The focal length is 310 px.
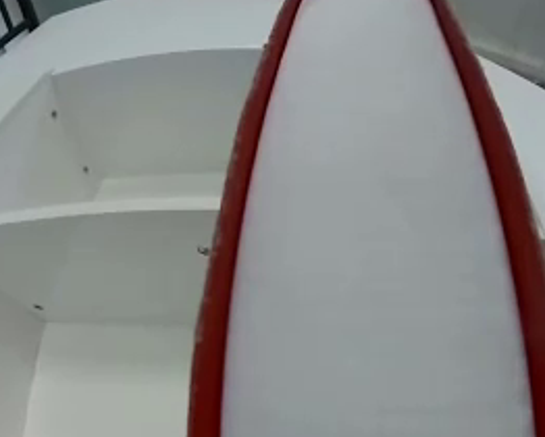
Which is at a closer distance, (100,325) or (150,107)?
(100,325)

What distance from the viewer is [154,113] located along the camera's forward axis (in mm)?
574

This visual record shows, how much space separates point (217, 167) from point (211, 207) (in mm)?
385

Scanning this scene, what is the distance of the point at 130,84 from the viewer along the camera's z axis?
537 millimetres

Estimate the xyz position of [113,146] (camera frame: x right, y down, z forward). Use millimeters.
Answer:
(-300, -145, 629)

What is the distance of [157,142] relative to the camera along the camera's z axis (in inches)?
24.38

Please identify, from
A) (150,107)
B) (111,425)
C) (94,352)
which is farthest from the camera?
(150,107)

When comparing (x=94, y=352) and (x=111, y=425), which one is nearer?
(x=111, y=425)

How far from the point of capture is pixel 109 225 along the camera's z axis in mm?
305

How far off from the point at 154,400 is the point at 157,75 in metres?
0.483

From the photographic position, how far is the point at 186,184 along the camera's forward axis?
65.2cm

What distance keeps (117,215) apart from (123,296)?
16.3 cm

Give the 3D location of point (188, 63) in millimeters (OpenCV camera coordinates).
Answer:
(-133, -237, 508)

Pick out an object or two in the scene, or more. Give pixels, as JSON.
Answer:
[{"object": "white page block", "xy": [371, 325]}]

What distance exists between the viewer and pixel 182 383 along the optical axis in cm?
41.6

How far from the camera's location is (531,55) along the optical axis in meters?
3.060

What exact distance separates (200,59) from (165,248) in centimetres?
32.1

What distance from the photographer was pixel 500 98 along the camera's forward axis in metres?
0.967
